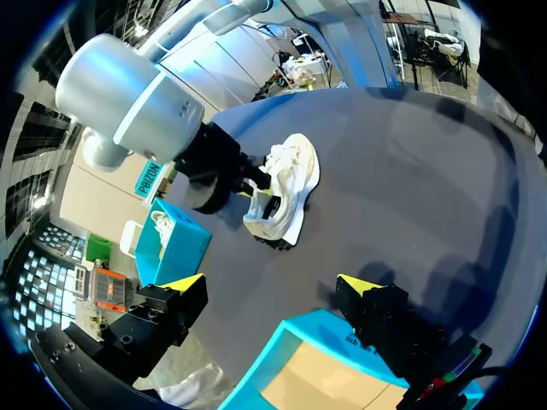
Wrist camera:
Input: Need the farther of the spot at (310, 211) and the spot at (195, 124) from the camera.
A) the spot at (310, 211)
B) the spot at (195, 124)
Output: A
Input: What's the as-the-crow-flies distance from the spot at (291, 166) to the spot at (250, 150)?
A) 32.9 cm
B) 64.2 cm
Output: A
Input: Which has the larger depth value, the spot at (374, 213) or the spot at (259, 69)?
A) the spot at (259, 69)
B) the spot at (374, 213)
Output: A
Input: The spot at (126, 288) to the spot at (310, 211), how far?
A) 186.6 cm
B) 125.4 cm
C) 413.1 cm
D) 277.6 cm
Output: C
Input: which of the spot at (291, 166) and the spot at (250, 150) does the camera see from farther away
A) the spot at (250, 150)
B) the spot at (291, 166)
Output: A
Input: how far apart the spot at (195, 124) and the spot at (374, 213)
A) 33.7 cm
B) 16.0 cm
C) 7.6 cm
D) 71.0 cm
Output: A
Input: what is distance of the spot at (126, 288) to the camera
A) 257.9 cm
B) 153.3 cm
Output: A
